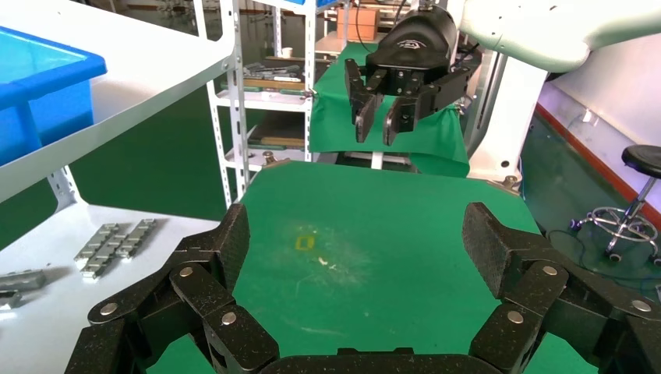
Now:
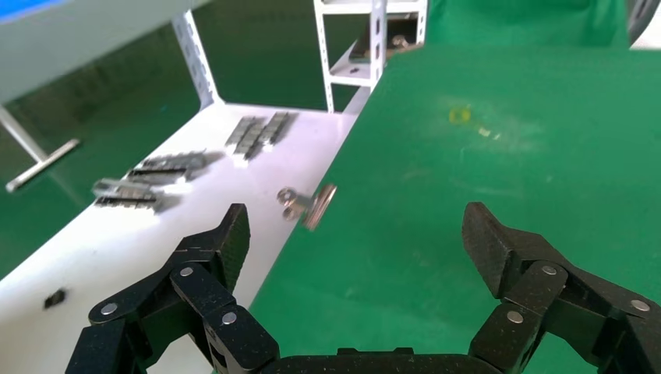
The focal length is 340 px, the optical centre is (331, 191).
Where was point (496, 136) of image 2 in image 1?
[333, 265]
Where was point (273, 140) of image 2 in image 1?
[132, 253]
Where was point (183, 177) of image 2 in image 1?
[9, 303]
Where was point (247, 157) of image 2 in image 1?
[98, 275]
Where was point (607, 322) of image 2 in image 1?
on the gripper
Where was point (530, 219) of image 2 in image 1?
hidden
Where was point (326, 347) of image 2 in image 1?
out of view
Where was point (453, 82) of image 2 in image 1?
[307, 204]
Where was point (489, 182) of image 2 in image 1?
[316, 319]
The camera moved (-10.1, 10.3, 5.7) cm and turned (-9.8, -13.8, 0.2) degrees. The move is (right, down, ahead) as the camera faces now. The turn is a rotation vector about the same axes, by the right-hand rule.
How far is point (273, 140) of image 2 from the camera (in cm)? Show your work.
In image 1: (132, 253)
Lens distortion: small
Without the rotation = (132, 253) rotated by (9.8, 13.8, -0.2) degrees = (232, 191)
Shift in y = 191 − 140 = 51 px
Pixels from centre = 191 − 191 = 0 px
Depth = (focal length × move down − pixels from centre × move ahead) / shift = (340 × 10.3 − 0 × 5.7) / 51 = (3502 − 0) / 51 = 3502 / 51 = 68.7 cm
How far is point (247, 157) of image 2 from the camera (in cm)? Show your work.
In image 1: (98, 275)
Lens distortion: small
Without the rotation = (98, 275) rotated by (9.8, 13.8, -0.2) degrees = (207, 209)
Shift in y = 209 − 157 = 52 px
Pixels from centre = 209 − 191 = 18 px
Depth = (focal length × move down − pixels from centre × move ahead) / shift = (340 × 10.3 − 18 × 5.7) / 52 = (3502 − 102.6) / 52 = 3399.4 / 52 = 65.4 cm
